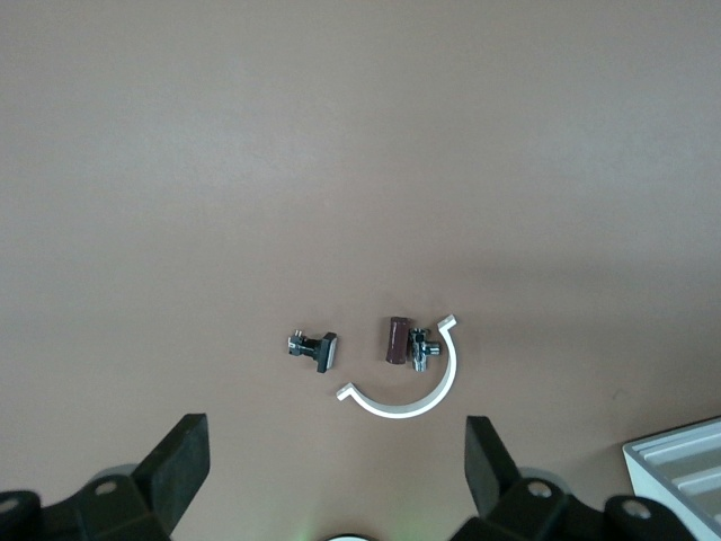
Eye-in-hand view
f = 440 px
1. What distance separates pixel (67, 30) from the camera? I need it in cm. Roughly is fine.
56 centimetres
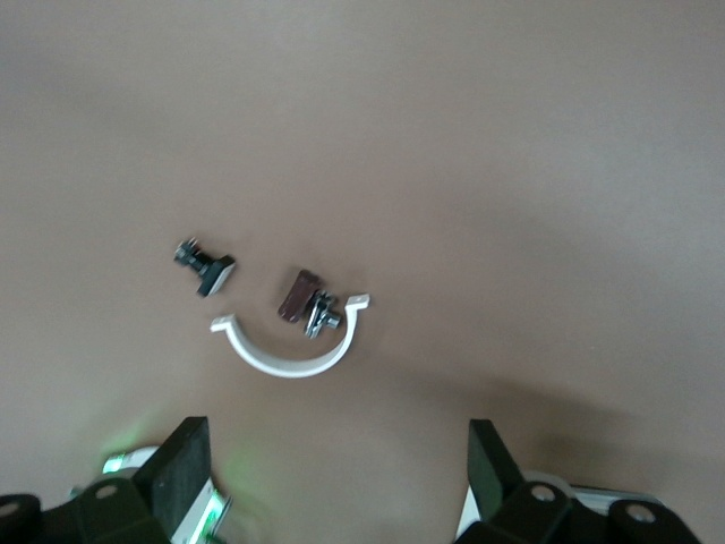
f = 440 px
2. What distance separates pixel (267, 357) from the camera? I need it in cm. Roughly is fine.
57 centimetres
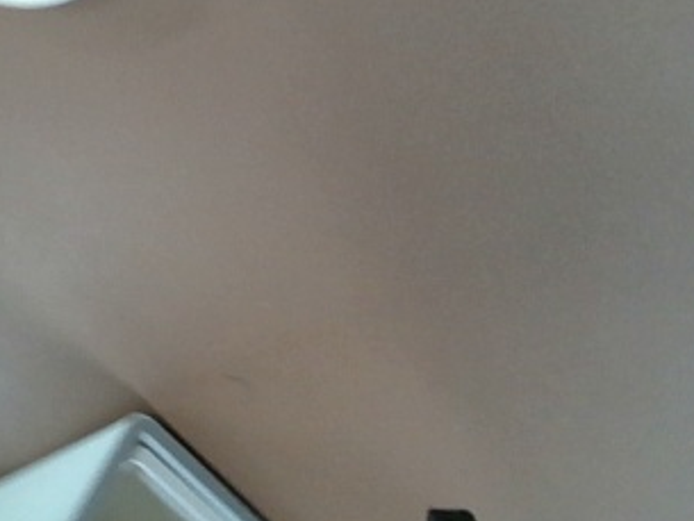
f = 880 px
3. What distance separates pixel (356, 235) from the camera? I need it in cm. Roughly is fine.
42 centimetres
